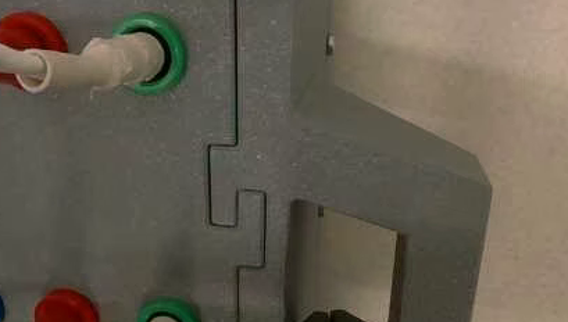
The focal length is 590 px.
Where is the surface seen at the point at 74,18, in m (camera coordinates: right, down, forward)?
(-0.036, -0.024, 0.104)

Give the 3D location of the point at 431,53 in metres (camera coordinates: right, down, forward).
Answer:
(0.036, -0.026, 0.147)

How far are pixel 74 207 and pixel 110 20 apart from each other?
0.123 feet

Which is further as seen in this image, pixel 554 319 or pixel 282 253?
pixel 554 319

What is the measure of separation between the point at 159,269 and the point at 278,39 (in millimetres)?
52

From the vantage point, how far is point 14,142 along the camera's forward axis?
0.374ft

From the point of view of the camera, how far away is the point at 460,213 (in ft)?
0.341

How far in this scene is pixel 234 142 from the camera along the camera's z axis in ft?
0.351

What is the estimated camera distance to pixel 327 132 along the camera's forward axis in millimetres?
104

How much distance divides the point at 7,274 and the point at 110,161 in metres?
0.038

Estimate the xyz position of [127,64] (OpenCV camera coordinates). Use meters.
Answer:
(-0.022, -0.014, 0.087)

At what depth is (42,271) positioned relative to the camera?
12.3cm

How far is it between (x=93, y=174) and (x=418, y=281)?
0.212 ft

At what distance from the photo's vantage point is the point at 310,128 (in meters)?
0.104

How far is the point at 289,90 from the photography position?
10.3cm

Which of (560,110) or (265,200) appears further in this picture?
(560,110)

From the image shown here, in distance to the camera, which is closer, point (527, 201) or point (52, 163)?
point (52, 163)

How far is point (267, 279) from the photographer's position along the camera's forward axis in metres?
0.115

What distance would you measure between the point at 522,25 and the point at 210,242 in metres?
0.089

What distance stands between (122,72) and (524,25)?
0.099m

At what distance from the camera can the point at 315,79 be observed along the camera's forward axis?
11.8 cm
